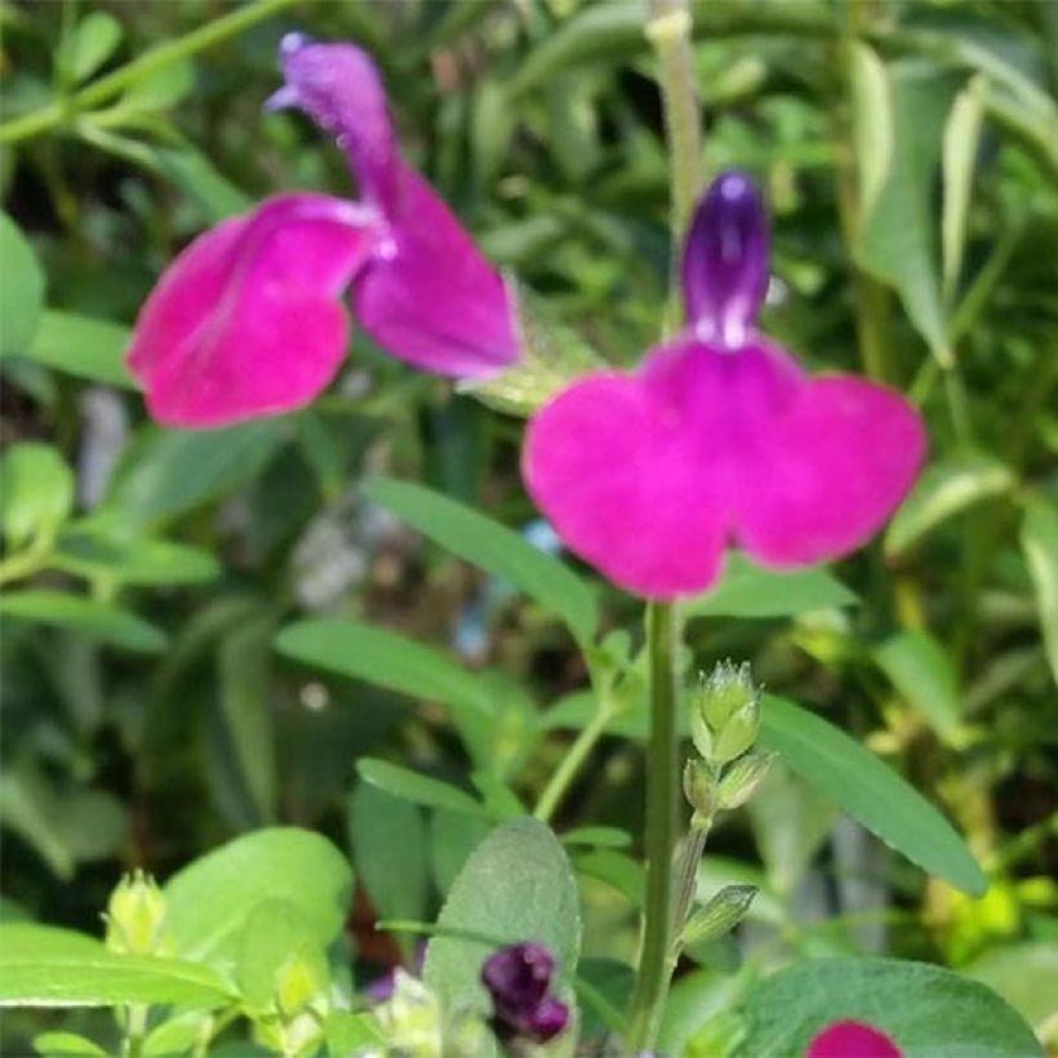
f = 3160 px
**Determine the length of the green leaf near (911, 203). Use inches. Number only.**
1.0

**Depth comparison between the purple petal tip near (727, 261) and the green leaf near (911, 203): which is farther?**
green leaf

